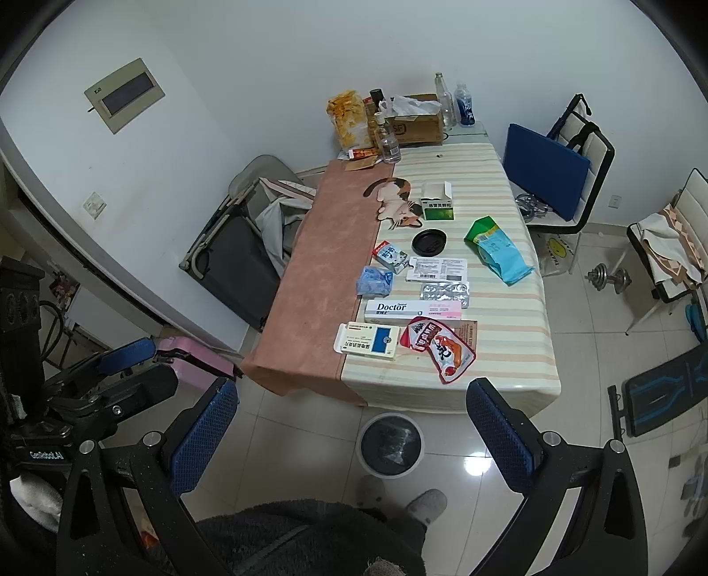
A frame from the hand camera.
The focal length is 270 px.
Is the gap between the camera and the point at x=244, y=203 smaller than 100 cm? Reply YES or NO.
NO.
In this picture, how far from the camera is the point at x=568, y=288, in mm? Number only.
1160
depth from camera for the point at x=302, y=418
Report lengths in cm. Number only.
124.9
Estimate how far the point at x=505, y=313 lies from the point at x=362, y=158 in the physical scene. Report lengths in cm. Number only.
85.4
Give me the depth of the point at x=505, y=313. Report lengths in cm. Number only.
52.4
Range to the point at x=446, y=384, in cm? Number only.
49.4
